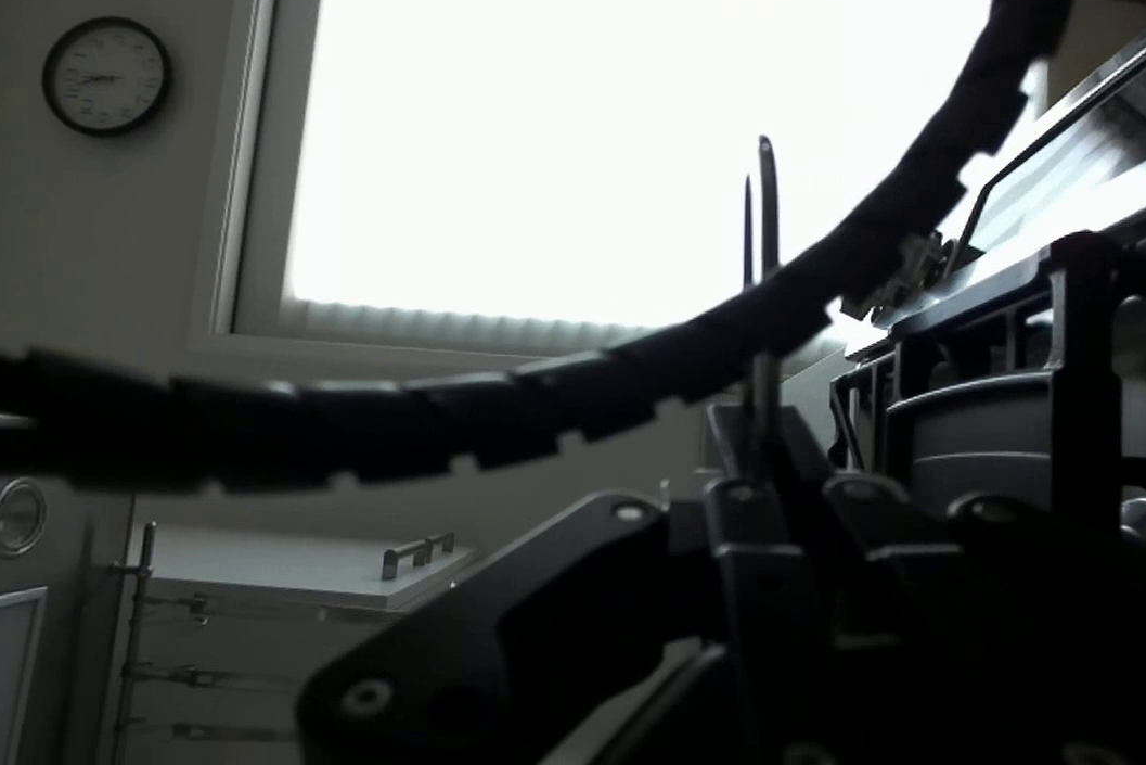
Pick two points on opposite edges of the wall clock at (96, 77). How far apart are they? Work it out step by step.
Actual size ≈ 25.2 cm
Edge pixels: (43, 77), (171, 77)
Size in the image = 171 − 43 = 128 px
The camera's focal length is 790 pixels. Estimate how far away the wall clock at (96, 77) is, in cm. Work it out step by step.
Depth = focal length × actual size / size in the image = 790 × 25.2 / 128 = 155.5 cm
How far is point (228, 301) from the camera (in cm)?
163.6
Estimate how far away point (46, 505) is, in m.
0.688
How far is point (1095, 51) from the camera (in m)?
1.831
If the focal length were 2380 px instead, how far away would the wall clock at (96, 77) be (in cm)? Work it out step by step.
Depth = focal length × actual size / size in the image = 2380 × 25.2 / 128 = 468.6 cm
